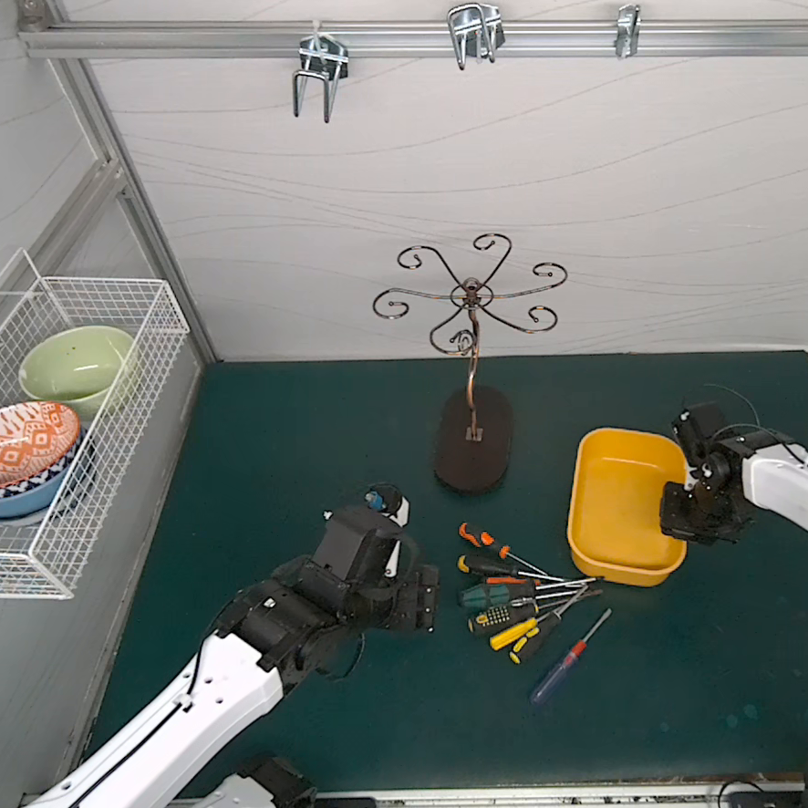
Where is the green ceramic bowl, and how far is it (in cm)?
(78, 366), 75.0 cm
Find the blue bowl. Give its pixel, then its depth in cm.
(33, 496), 58.3 cm
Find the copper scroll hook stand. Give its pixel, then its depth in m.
(457, 333), 0.798 m
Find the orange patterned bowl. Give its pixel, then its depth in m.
(27, 439), 0.657 m
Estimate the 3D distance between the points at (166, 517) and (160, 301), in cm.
40.5
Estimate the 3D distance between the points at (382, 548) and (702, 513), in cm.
41.4
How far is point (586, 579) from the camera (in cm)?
94.0
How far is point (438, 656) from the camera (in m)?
0.876
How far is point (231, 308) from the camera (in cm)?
117.7
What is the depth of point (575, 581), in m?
0.936
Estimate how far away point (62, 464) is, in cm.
60.2
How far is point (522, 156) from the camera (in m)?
0.973
